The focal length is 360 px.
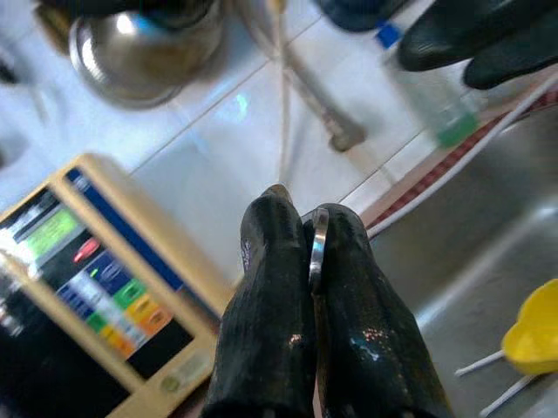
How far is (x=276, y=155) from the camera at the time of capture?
541 mm

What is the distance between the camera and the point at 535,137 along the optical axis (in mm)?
442

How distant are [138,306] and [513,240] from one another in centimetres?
48.1

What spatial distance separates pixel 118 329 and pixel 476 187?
469mm

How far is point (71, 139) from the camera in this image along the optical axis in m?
0.514

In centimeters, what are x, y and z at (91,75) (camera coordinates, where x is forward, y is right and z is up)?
(49.2, -26.5, 18.8)

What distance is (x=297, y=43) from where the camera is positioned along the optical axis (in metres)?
0.538

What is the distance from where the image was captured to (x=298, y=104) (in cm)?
53.7

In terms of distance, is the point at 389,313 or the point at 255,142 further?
the point at 255,142

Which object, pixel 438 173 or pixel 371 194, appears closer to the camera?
pixel 438 173

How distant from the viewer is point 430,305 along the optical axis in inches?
18.63

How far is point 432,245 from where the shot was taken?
1.555ft

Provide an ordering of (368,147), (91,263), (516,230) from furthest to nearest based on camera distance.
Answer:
(368,147)
(516,230)
(91,263)

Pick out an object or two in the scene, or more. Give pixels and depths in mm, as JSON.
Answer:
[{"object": "thin metal spoon", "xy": [318, 248], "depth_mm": 75}]

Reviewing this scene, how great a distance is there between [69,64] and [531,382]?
0.683 meters

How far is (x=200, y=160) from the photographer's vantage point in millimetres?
535

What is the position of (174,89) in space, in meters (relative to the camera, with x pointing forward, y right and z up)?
(0.526, -0.158, 0.179)

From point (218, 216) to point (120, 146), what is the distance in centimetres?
17.8
